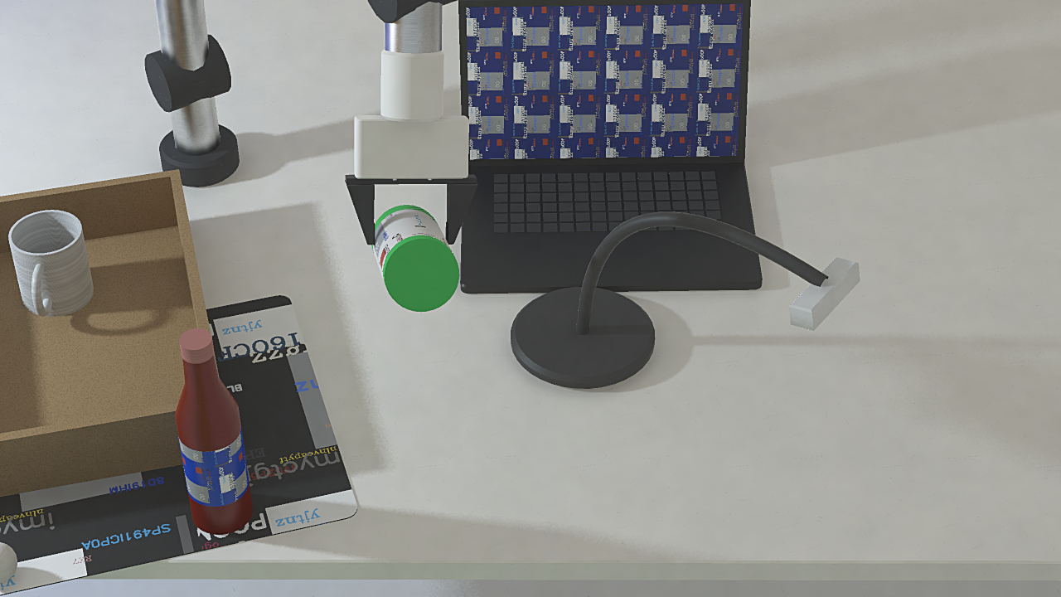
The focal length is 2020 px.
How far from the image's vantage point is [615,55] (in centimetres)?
235.9

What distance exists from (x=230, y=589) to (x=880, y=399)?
107.4 cm

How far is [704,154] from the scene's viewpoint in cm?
241.5

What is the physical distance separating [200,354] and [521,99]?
26.49 inches

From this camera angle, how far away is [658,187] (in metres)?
2.382

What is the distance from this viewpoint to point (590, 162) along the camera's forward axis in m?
2.418

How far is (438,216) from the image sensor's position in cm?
236.5

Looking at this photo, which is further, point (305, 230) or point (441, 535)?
point (305, 230)

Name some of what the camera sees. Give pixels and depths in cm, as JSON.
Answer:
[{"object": "mug", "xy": [51, 263], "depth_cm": 218.0}]

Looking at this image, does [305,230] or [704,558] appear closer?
[704,558]

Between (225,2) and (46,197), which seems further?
(225,2)

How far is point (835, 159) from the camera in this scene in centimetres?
244.3

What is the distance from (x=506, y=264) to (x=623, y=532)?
1.370ft

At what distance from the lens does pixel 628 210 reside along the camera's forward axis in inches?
92.53

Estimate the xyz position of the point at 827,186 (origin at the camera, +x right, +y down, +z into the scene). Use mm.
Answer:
(354, -134, 2403)

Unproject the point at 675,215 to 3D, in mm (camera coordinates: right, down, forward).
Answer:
(143, -82, 1994)

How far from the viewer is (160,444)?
2.032 meters

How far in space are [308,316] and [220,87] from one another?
0.314m
